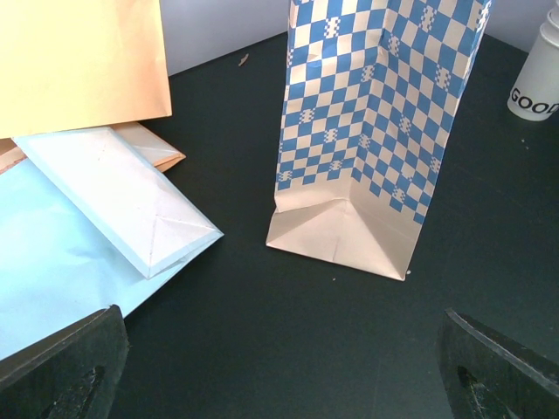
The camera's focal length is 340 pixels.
Do you think the point at (x=162, y=182) or the point at (x=263, y=160) is closer to the camera? Answer: The point at (x=162, y=182).
How far is the point at (x=10, y=279) from where the picture was taken in centimeters? No need to be exact. Answer: 31 centimeters.
How far is the point at (x=396, y=185) located from the point at (x=162, y=182) in centimeters? No need to be exact. Answer: 26 centimeters.
What distance is there between the point at (x=13, y=344) and the point at (x=10, y=279) in centimeters? No need to be exact. Answer: 6 centimeters.
What's the distance from my viewpoint to the point at (x=323, y=352) in centimeters? No need to be exact. Answer: 32 centimeters.
Checking: how far is the point at (x=396, y=185) from my camera right now in centimeters? No need to be exact. Answer: 27 centimeters.
Looking at this photo, what's the depth of the point at (x=13, y=344) in centimeters? No need to be exact. Answer: 28 centimeters.
